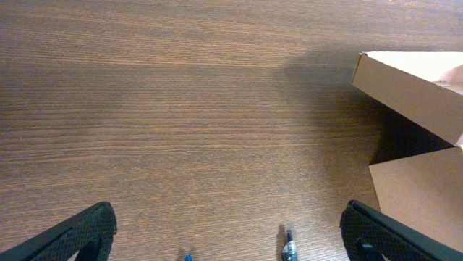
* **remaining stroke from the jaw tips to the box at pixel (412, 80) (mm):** 145
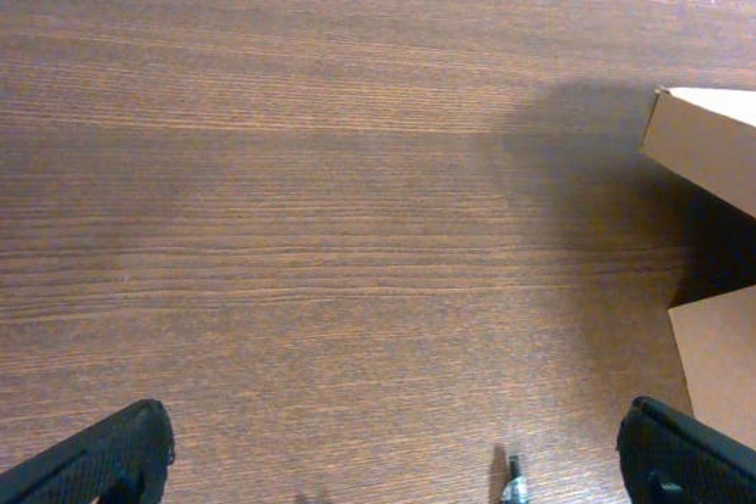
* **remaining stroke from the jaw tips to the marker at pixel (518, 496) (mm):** 84
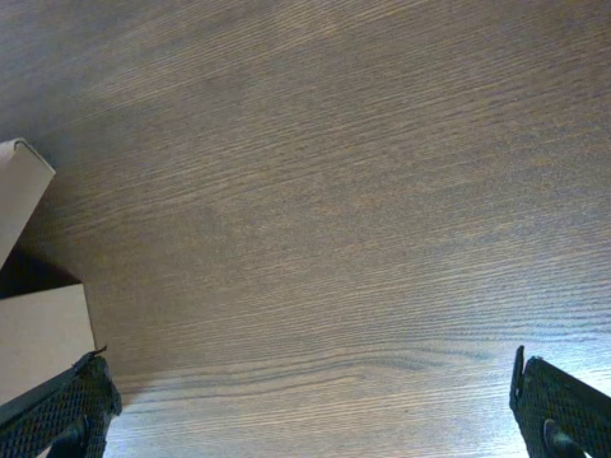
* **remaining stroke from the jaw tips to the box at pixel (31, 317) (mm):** 191
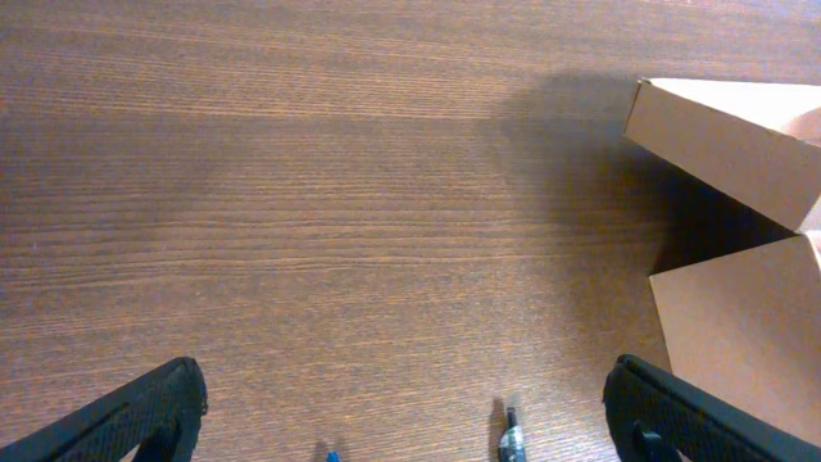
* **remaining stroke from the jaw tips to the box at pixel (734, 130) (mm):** 148
